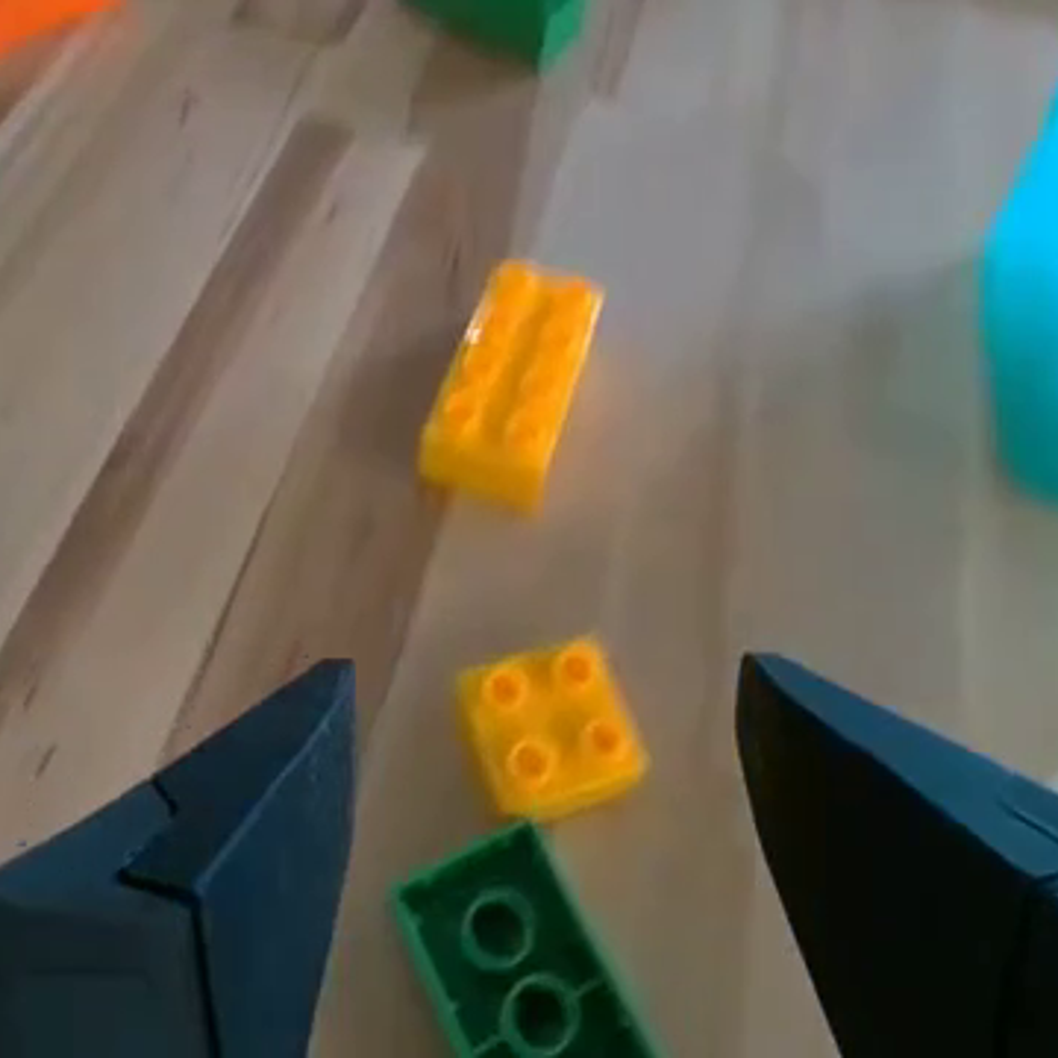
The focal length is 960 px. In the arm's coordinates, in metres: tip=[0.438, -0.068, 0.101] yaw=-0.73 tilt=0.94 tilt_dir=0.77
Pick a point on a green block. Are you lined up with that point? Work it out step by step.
Green block: pixel (509, 941)
Spot straight below the gripper: (476, 875)
Error right in the picture ≈ 0.007 m
Error up in the picture ≈ -0.011 m
Picture right, in the arm's axes = (cos(yaw), sin(yaw)) = (cos(-0.73), sin(-0.73)) = (0.745, -0.667)
Picture up, in the arm's axes = (-sin(yaw), cos(yaw)) = (0.667, 0.745)
Move = error right · picture right + error up · picture up = 0.007 · (0.745, -0.667) + (-0.011) · (0.667, 0.745) = (-0.002, -0.013) m
New position = tip + move = (0.438, -0.068) + (-0.002, -0.013) = (0.436, -0.081) m
Length of the move = √((-0.002)² + (-0.013)²) = 0.013 m
Lined up (within 0.02 m)? 0.013 < 0.02, so yes
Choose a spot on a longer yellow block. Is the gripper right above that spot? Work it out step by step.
Longer yellow block: pixel (512, 383)
Spot straight below the gripper: (476, 875)
Error right in the picture ≈ 0.009 m
Error up in the picture ≈ 0.122 m
Picture right, in the arm's axes = (cos(yaw), sin(yaw)) = (cos(-0.73), sin(-0.73)) = (0.745, -0.667)
Picture up, in the arm's axes = (-sin(yaw), cos(yaw)) = (0.667, 0.745)
Move = error right · picture right + error up · picture up = 0.009 · (0.745, -0.667) + 0.122 · (0.667, 0.745) = (0.088, 0.085) m
New position = tip + move = (0.438, -0.068) + (0.088, 0.085) = (0.526, 0.017) m
Length of the move = √(0.088² + 0.085²) = 0.122 m
Lined up (within 0.02 m)? 0.122 ≥ 0.02, so no
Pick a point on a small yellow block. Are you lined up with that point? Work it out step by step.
Small yellow block: pixel (551, 727)
Spot straight below the gripper: (476, 875)
Error right in the picture ≈ 0.016 m
Error up in the picture ≈ 0.032 m
Picture right, in the arm's axes = (cos(yaw), sin(yaw)) = (cos(-0.73), sin(-0.73)) = (0.745, -0.667)
Picture up, in the arm's axes = (-sin(yaw), cos(yaw)) = (0.667, 0.745)
Move = error right · picture right + error up · picture up = 0.016 · (0.745, -0.667) + 0.032 · (0.667, 0.745) = (0.033, 0.013) m
New position = tip + move = (0.438, -0.068) + (0.033, 0.013) = (0.471, -0.055) m
Length of the move = √(0.033² + 0.013²) = 0.035 m
Lined up (within 0.02 m)? 0.035 ≥ 0.02, so no
